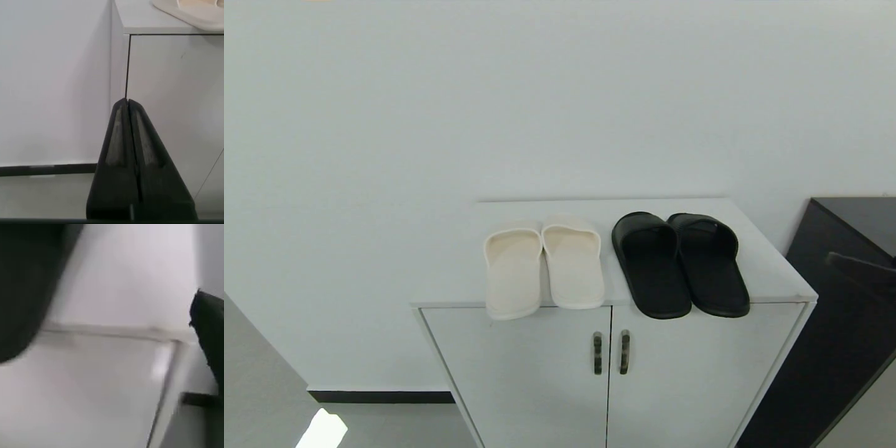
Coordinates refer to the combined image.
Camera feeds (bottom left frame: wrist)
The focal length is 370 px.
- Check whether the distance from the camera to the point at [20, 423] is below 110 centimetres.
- Yes
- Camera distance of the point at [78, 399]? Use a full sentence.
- The distance from the camera to the point at [78, 399] is 42.4 centimetres.
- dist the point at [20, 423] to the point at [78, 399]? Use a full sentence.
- In the real scene, the point at [20, 423] and the point at [78, 399] are separated by 15.7 centimetres, point to point.
